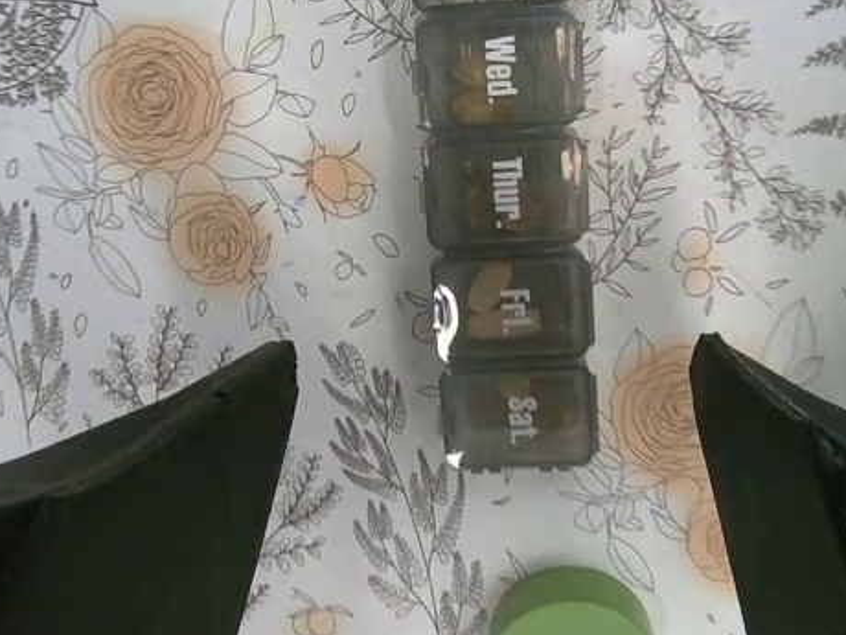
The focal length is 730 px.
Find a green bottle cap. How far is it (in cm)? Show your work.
Location: (567, 615)
Edges: (490, 633), (651, 633)
Size in the image = 651 - 490 = 161 px
Real size ≈ 4.5 cm
Depth = focal length × real size / size in the image = 730 × 4.5 / 161 = 20.4 cm
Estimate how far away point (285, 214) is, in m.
0.201
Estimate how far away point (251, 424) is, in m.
0.123
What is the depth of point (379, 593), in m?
0.217
